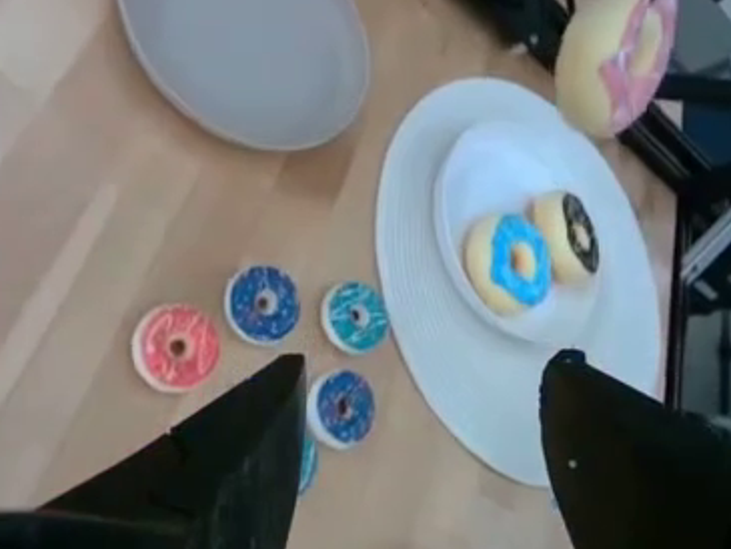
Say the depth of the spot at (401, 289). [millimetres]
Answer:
Estimated at 480 mm.
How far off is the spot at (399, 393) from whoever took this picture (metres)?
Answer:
That's 0.461 m.
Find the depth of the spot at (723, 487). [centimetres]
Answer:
Around 6.1 cm.
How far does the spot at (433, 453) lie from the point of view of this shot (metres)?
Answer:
Somewhere near 0.466 m.
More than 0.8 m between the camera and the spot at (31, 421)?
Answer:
No.
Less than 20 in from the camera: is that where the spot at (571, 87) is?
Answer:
Yes.
